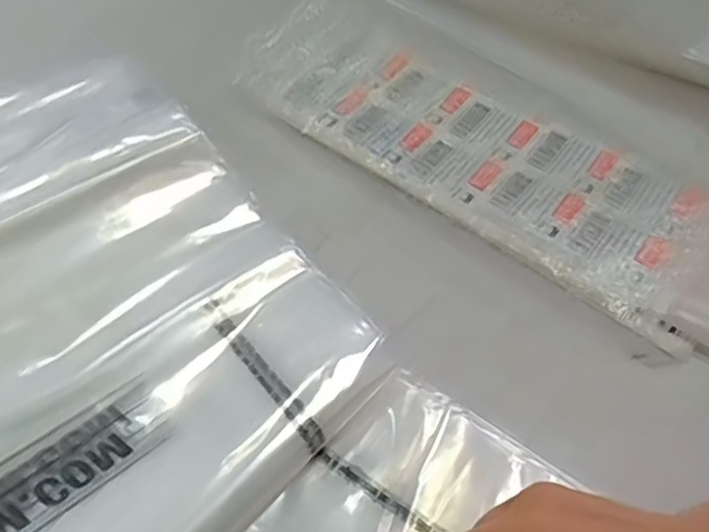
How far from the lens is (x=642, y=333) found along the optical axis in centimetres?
36.8

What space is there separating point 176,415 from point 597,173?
289 millimetres

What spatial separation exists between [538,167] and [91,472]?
0.31 meters

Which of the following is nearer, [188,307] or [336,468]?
[336,468]

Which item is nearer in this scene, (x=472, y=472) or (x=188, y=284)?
(x=472, y=472)

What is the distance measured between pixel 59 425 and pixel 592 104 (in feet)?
1.26

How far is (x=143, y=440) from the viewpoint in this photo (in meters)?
0.35

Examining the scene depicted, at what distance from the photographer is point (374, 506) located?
0.33 m

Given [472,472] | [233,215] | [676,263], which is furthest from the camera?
[233,215]

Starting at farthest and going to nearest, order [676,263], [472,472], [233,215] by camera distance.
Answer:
[233,215]
[676,263]
[472,472]

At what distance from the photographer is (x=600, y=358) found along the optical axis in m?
0.37

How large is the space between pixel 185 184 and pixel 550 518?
0.28m

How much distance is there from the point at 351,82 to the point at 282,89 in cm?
4.9

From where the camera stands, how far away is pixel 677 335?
362 mm

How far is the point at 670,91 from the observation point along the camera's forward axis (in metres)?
0.46

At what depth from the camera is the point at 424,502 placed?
0.33 meters

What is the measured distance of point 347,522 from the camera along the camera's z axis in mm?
329

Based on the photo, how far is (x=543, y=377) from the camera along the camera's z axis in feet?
1.25

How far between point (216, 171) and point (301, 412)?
0.561ft

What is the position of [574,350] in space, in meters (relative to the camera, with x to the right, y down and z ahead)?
(0.127, 0.049, 0.378)

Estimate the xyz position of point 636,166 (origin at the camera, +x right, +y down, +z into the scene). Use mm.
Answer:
(188, -67, 427)

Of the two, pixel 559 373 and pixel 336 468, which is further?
pixel 559 373

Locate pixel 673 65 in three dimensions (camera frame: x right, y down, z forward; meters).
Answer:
(0.226, -0.142, 0.445)
